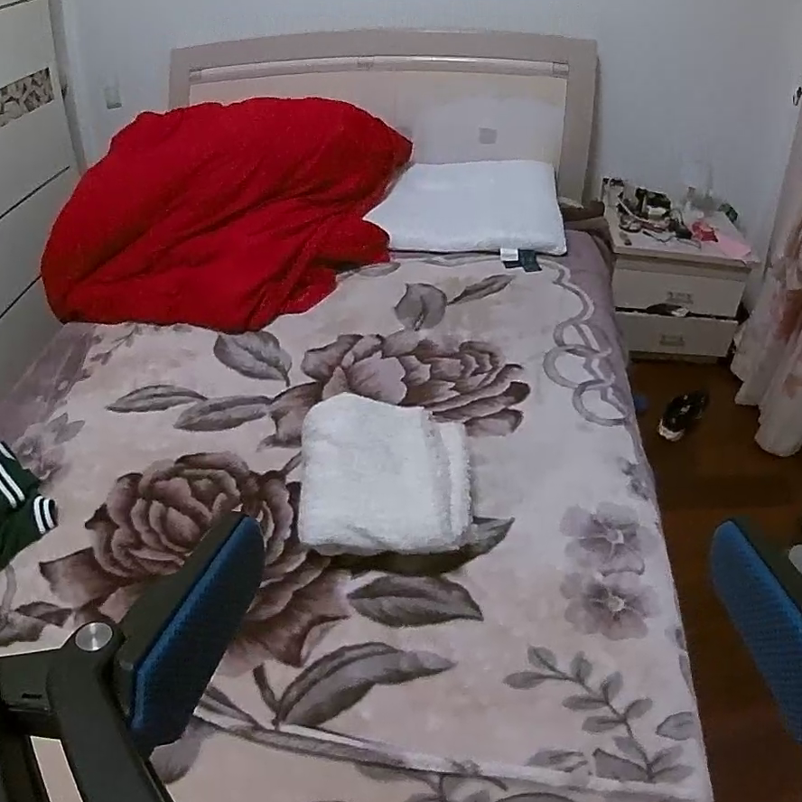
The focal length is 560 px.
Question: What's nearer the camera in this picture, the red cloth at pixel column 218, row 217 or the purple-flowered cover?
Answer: It looks like the purple-flowered cover is nearer.

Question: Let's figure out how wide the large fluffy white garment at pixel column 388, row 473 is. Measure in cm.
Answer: I'd say 23.9 centimetres.

